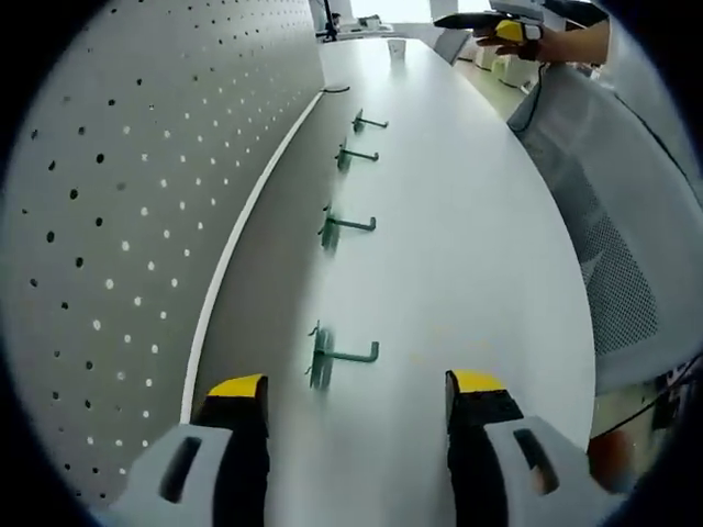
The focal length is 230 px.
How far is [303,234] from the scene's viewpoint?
0.659 feet

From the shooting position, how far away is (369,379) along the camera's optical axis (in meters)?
0.14

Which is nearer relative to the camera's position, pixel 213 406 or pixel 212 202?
pixel 213 406

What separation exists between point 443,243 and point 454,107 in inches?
12.40

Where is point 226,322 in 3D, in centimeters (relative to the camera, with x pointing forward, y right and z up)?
(16.8, -10.6, -4.5)

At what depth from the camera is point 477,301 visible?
0.16 meters

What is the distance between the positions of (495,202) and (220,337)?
0.28 meters

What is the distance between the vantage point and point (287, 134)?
11.15 inches

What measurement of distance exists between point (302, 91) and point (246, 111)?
0.593 feet

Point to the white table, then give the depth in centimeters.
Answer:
(472,220), 19.1 centimeters

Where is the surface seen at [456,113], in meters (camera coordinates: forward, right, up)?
(0.299, 0.170, 0.259)

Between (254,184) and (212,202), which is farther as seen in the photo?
(254,184)

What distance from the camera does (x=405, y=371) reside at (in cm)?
14.0

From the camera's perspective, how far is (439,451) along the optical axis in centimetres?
10.9

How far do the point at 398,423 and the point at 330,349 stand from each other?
0.07 m

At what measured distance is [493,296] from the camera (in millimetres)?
155

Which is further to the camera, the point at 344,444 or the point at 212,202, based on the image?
the point at 212,202

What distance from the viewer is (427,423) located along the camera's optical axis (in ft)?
0.40
